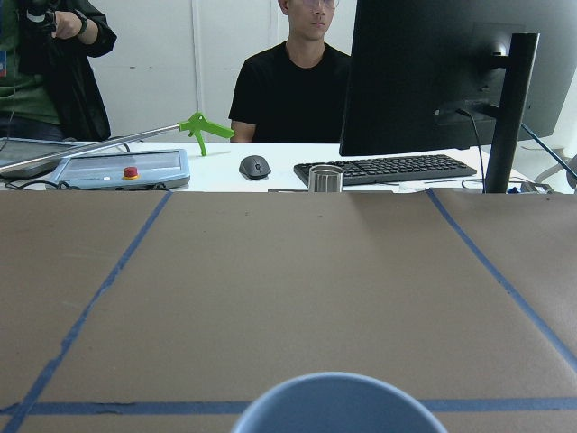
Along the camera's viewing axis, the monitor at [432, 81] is 70cm out.
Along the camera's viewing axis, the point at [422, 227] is 54cm out.
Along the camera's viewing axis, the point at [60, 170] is 94cm out.
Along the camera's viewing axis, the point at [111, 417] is 27cm out.
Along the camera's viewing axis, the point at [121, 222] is 54cm out.
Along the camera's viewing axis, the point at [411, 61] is 67cm out.
